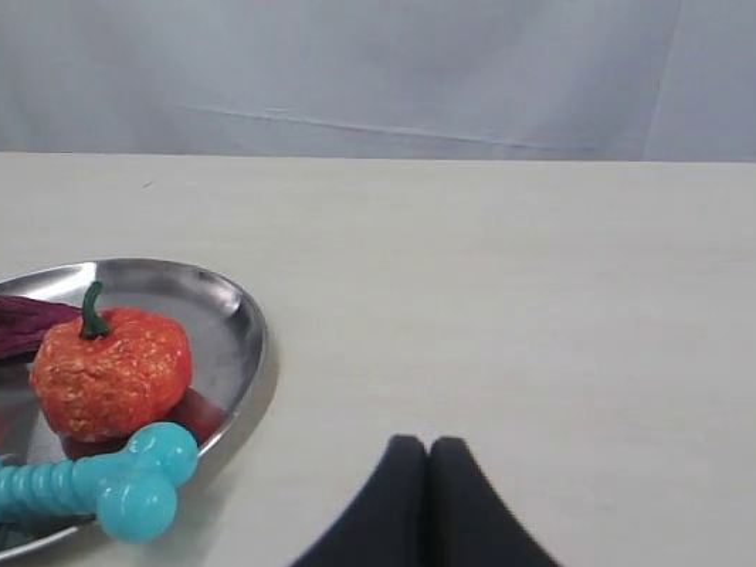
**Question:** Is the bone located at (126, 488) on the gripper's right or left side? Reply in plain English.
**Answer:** Left.

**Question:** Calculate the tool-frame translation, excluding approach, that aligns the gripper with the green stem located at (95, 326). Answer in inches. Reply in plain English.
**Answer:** The gripper should go 6.5 inches left and 2.5 inches down.

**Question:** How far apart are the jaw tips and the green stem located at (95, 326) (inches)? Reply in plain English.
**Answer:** I'd put it at 12.0 inches.

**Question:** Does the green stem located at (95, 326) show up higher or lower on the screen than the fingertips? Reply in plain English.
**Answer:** In the picture, the green stem located at (95, 326) appears higher than the fingertips.

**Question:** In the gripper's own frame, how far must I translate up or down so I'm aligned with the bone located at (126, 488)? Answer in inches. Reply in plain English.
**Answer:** For the arm to point straight at the bone located at (126, 488), its up/down shift in the gripper frame is 3.9 inches down.

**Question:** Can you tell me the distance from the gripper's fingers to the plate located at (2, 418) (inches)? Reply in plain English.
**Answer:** 14.6 inches, roughly.

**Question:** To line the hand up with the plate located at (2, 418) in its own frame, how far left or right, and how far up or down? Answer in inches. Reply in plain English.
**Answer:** In the gripper frame, pointing the fingers straight at the plate located at (2, 418) calls for a shift of 9.2 inches left and 4.9 inches down.

